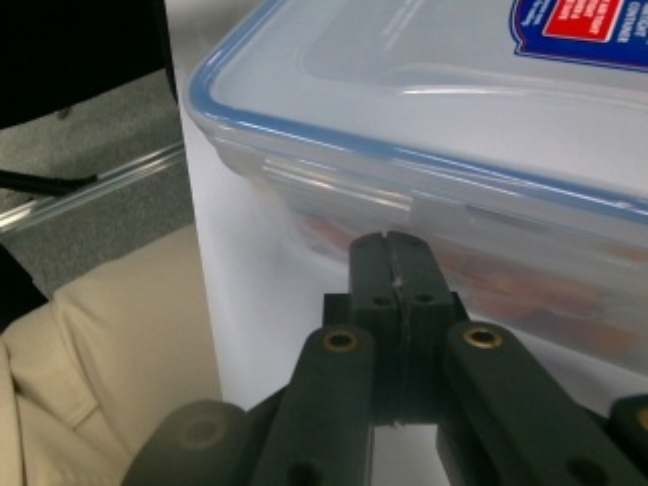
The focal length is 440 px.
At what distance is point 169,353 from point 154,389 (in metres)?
0.021

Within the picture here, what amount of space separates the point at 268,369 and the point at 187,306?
0.149 metres

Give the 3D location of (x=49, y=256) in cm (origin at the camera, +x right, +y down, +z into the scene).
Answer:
(-65.0, 3.1, 107.7)

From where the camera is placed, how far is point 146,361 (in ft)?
0.877

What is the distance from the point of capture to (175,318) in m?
0.279

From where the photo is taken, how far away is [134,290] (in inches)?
11.52

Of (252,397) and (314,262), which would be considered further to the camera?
(314,262)

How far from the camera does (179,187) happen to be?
110.2 cm

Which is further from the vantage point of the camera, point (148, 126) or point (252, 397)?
point (148, 126)

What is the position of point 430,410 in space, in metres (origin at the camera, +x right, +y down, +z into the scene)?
(0.019, 0.030, 0.078)

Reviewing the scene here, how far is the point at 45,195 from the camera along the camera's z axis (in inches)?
44.65

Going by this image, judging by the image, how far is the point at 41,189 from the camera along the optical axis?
3.626ft

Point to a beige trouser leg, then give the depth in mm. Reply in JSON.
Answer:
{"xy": [71, 385], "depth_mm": 265}

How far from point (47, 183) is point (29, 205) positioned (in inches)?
3.64

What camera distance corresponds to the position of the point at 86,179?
117.0 centimetres

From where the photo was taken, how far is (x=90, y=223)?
1.108 metres

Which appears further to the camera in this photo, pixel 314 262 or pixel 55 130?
pixel 55 130

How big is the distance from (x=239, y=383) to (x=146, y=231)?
978 millimetres
